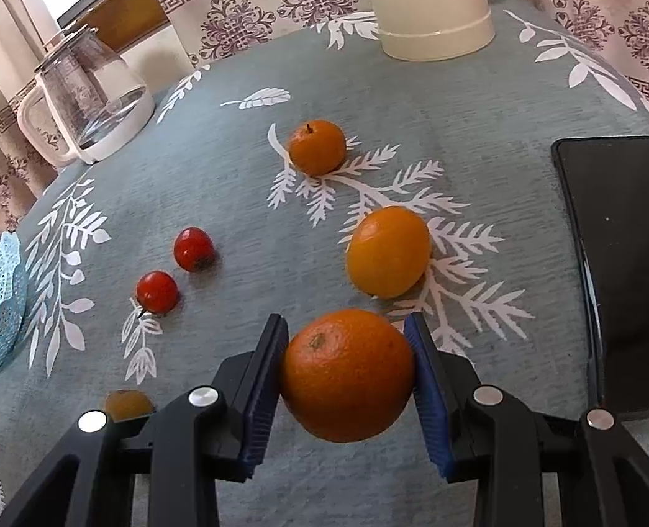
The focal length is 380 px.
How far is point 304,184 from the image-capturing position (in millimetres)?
261

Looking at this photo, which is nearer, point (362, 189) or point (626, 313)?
point (626, 313)

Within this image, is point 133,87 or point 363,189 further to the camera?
point 133,87

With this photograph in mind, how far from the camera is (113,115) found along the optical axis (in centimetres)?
49.7

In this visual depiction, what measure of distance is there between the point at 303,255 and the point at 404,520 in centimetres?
15.0

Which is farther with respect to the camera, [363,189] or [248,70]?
[248,70]

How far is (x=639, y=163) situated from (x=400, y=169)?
0.495ft

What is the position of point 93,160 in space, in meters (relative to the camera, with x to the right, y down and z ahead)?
(-0.361, -0.149, 0.498)

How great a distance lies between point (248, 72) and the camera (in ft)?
1.470

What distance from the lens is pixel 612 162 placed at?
16.3cm

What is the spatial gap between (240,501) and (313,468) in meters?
0.038

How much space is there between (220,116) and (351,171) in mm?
214

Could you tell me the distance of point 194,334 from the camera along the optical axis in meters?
0.215

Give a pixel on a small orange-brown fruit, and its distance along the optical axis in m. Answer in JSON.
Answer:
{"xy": [127, 404], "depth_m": 0.178}

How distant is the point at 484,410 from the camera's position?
2.77 inches

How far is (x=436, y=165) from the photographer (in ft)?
0.734

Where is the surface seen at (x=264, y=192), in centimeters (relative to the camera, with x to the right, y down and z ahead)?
(-4.4, -5.1, 27.3)

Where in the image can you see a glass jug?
(92,97)

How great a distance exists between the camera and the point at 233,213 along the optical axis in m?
0.271
